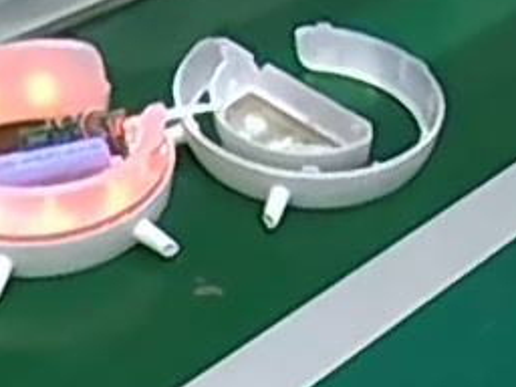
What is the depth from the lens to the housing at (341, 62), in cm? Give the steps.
Edge pixels: (174, 101), (446, 103)
Physical span across the line of sight ≈ 16.4 cm
Span in pixels = √((446 − 174)² + (103 − 101)²) = 272 px
Focal length ≈ 1270 px
Distance = focal length × physical span ÷ span in pixels = 1270 × 16.4 ÷ 272 = 76.6 cm
